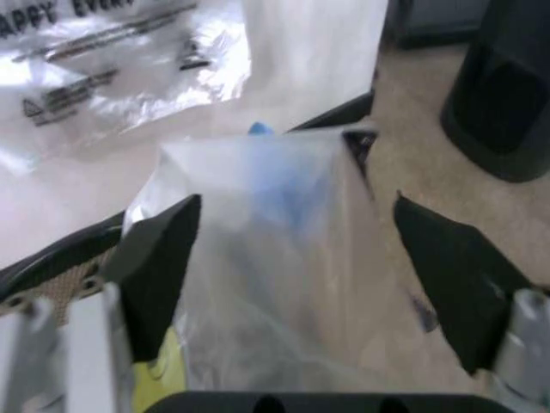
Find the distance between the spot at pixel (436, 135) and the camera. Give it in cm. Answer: It's 62.3 centimeters away.
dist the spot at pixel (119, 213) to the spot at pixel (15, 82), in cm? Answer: Straight line: 21.9 centimeters.
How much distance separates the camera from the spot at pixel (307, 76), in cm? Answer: The camera is 54.0 centimeters from the spot at pixel (307, 76).
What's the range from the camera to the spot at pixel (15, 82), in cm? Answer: Estimated at 30.1 centimeters.
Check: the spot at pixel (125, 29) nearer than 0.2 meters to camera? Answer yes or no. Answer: No.
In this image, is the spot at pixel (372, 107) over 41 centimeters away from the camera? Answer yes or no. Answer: Yes.
